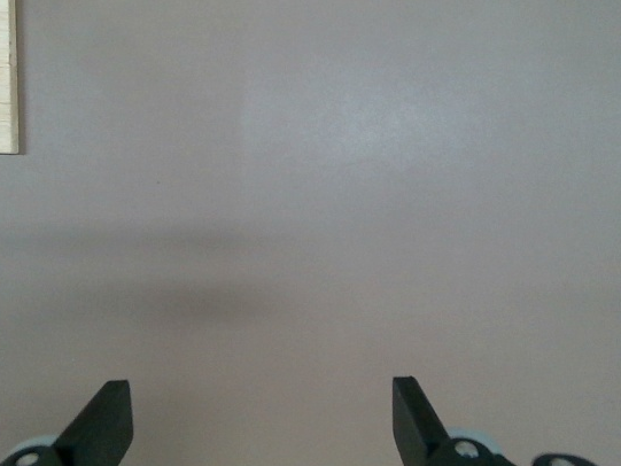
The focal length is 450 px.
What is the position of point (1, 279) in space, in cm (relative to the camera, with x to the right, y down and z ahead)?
(-42.9, 6.5, 59.8)

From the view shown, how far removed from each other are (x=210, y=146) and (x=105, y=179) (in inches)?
5.91

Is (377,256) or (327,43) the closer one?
(327,43)

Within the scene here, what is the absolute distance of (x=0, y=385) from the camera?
619 mm

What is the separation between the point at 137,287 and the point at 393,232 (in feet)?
1.19

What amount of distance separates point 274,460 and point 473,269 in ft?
1.31

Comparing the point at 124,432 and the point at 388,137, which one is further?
the point at 388,137

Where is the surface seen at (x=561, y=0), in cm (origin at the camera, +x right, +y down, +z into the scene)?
(32.8, -30.3, 57.9)

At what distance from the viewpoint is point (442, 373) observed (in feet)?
2.13

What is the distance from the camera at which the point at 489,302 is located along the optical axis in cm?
63.6

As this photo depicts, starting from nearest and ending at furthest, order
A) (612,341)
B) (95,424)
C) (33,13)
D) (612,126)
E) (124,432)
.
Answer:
(95,424) → (124,432) → (33,13) → (612,126) → (612,341)

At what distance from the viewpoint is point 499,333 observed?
0.64m

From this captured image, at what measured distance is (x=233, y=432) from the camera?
0.65 metres

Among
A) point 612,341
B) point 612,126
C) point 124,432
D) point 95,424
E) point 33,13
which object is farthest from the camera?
point 612,341

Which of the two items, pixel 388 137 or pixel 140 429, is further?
pixel 140 429

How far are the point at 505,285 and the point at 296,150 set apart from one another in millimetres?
347

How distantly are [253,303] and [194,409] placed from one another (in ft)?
0.59

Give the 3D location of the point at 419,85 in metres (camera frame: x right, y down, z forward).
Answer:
(0.144, -0.195, 0.587)

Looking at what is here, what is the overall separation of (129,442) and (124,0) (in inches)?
22.38

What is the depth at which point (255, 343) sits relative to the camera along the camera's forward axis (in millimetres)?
629

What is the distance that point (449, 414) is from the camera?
659mm

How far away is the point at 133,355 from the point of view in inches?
24.54

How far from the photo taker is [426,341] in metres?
0.64
